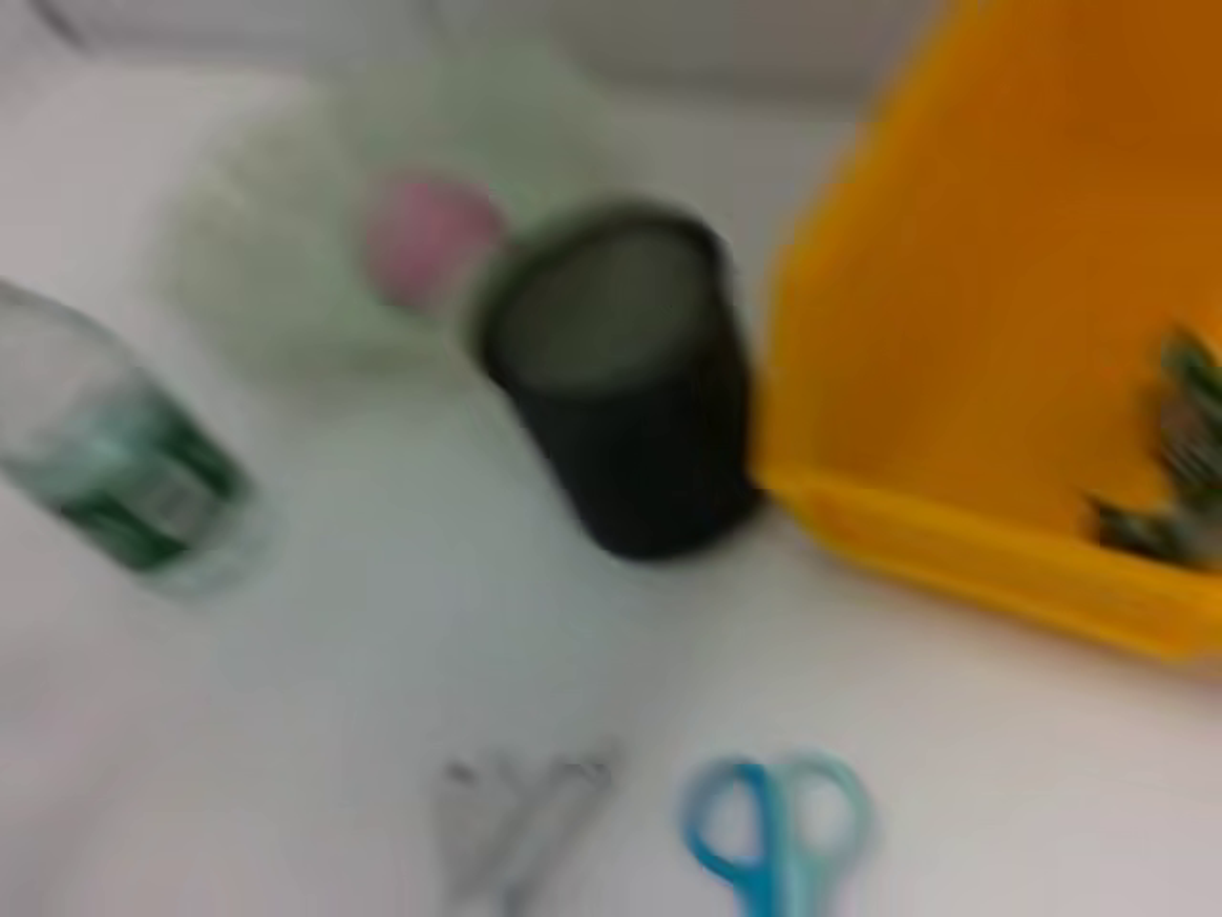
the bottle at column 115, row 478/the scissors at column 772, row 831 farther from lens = bottle
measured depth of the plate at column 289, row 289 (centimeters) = 54
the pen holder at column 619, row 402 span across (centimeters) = 7
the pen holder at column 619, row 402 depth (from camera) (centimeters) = 34
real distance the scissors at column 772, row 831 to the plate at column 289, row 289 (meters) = 0.34
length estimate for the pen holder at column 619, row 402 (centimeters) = 12
